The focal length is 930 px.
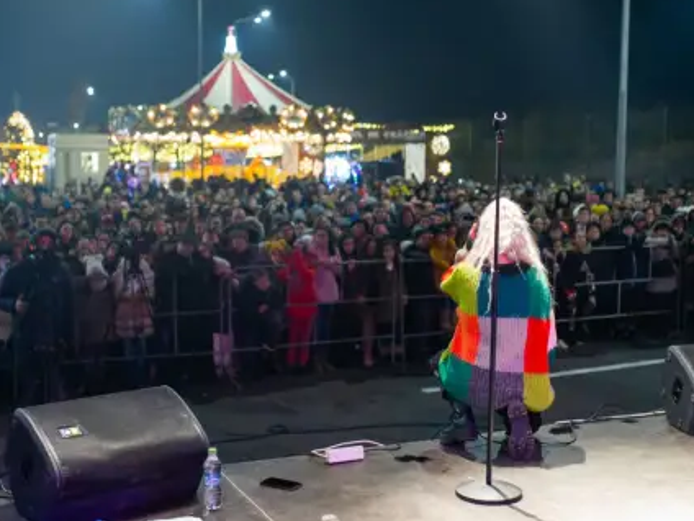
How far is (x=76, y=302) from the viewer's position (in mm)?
9040

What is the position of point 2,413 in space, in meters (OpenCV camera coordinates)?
(-3.16, 1.40, 8.47)

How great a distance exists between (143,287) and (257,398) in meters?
1.61

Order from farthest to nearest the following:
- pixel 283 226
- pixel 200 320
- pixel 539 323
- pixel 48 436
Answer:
1. pixel 283 226
2. pixel 200 320
3. pixel 539 323
4. pixel 48 436

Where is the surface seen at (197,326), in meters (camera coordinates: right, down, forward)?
(-1.58, 0.70, 9.76)

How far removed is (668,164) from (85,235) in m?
29.1

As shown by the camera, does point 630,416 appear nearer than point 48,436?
No

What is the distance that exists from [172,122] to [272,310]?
58.3ft

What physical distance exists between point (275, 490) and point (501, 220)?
2343 mm

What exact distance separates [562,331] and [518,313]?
5.89 metres

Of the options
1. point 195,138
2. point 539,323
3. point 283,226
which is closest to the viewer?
point 539,323

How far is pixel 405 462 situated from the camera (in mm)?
6576

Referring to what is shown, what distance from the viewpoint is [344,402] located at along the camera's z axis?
9.05 metres

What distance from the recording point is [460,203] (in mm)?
17628

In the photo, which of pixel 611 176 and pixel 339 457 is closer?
pixel 339 457

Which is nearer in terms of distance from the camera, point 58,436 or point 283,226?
point 58,436

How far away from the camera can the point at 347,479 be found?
6240mm

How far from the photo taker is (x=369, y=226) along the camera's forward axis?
1194 centimetres

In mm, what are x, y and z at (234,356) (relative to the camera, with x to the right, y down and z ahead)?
(-1215, 1036, 10055)

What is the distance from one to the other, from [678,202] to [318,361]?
12.7 m

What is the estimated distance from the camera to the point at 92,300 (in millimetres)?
9107

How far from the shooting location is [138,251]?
9.65 m

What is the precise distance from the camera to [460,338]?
660 centimetres
